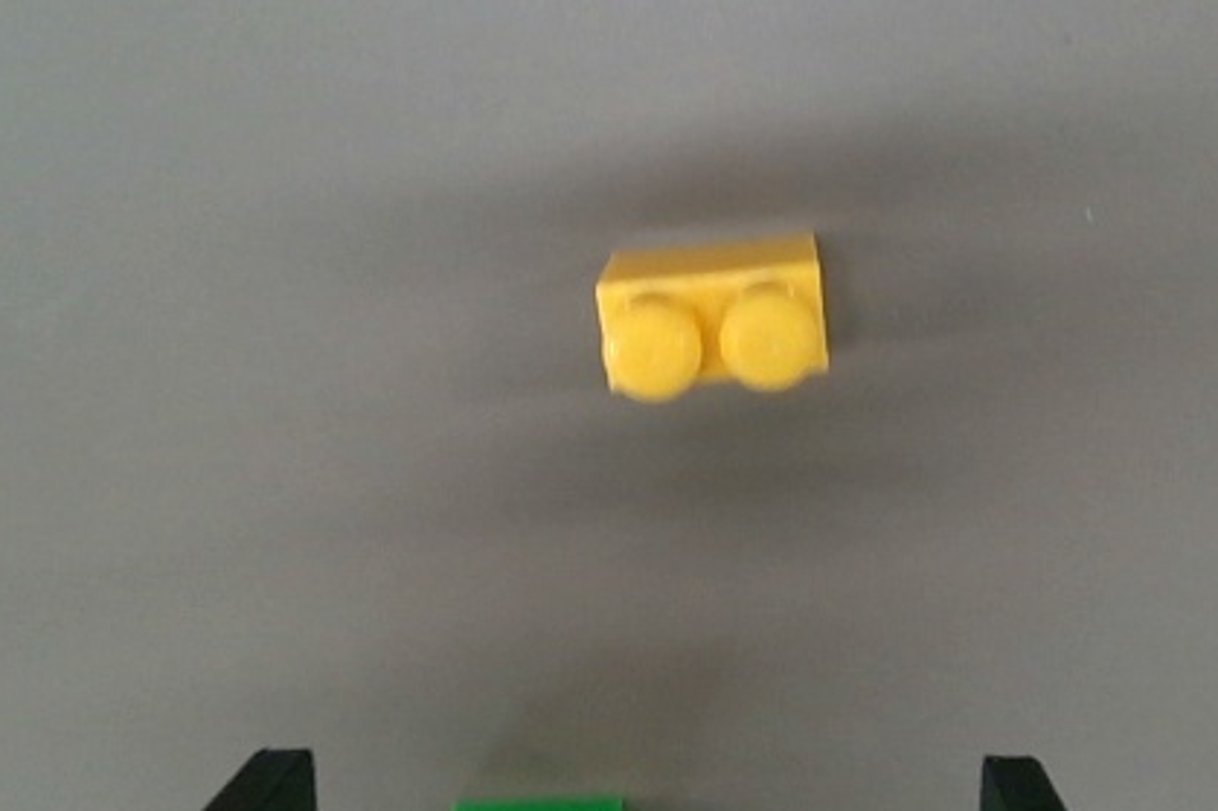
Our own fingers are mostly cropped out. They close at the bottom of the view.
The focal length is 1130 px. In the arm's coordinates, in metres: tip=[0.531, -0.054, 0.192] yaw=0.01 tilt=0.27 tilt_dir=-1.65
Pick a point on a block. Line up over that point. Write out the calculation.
Block: at (731, 312)
Going straight down, the gripper lands at: (698, 384)
Gap right in the picture ≈ 0.009 m
Gap up in the picture ≈ 0.021 m
Picture right, in the arm's axes = (cos(yaw), sin(yaw)) = (cos(0.01), sin(0.01)) = (1.000, 0.010)
Picture up, in the arm's axes = (-sin(yaw), cos(yaw)) = (-0.010, 1.000)
Move = gap right × picture right + gap up × picture up = 0.009 × (1.000, 0.010) + 0.021 × (-0.010, 1.000) = (0.009, 0.021) m
Goal = tip + move = (0.531, -0.054) + (0.009, 0.021) = (0.540, -0.033) m
Length of the move = √(0.009² + 0.021²) = 0.023 m
Lined up to begin with (within 0.02 m)? 0.023 ≥ 0.02, so no
